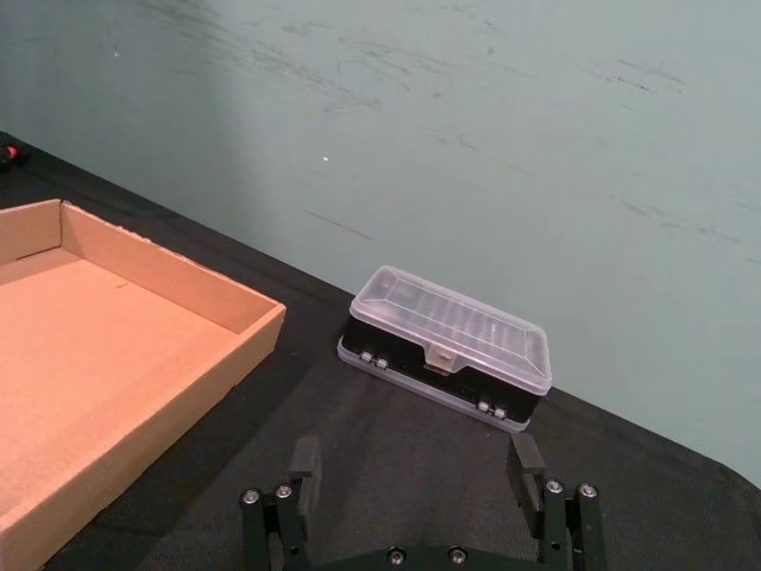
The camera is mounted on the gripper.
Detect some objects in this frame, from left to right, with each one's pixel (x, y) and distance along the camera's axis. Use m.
1. brown cardboard box: [114, 343]; 0.298 m
2. clear plastic organizer box: [484, 362]; 0.332 m

